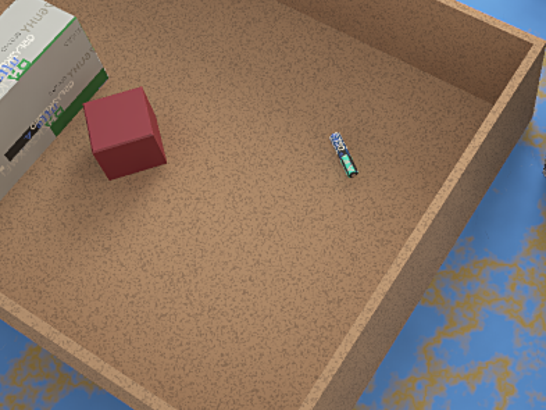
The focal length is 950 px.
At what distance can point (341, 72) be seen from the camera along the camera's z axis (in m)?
0.900

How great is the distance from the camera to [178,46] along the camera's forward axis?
0.940 metres

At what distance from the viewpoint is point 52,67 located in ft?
2.807

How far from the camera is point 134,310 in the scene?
0.824m

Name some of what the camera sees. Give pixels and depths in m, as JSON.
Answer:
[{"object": "block", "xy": [124, 134], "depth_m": 0.839}]

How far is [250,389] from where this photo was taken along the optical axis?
30.69 inches
